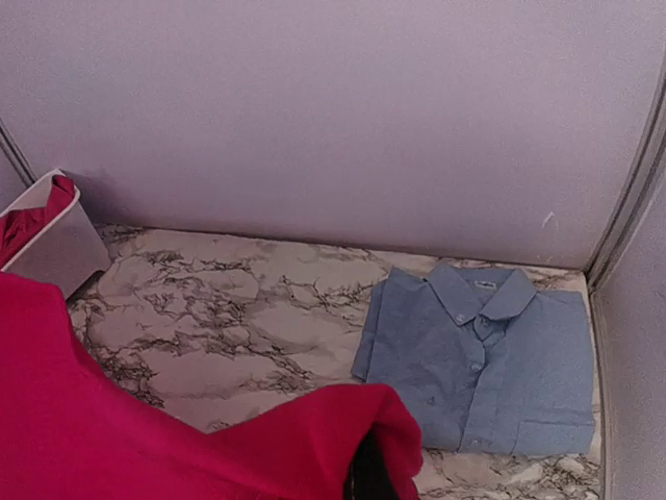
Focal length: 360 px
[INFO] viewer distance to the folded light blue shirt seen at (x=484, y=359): 368 mm
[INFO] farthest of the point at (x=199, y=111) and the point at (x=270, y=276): the point at (x=270, y=276)
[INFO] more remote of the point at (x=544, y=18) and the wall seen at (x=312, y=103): the wall seen at (x=312, y=103)
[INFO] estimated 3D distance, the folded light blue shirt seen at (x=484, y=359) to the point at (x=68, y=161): 837 mm
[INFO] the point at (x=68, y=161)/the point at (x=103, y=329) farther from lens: the point at (x=68, y=161)
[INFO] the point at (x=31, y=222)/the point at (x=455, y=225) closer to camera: the point at (x=455, y=225)
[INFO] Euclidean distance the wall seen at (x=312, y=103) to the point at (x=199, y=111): 169 mm
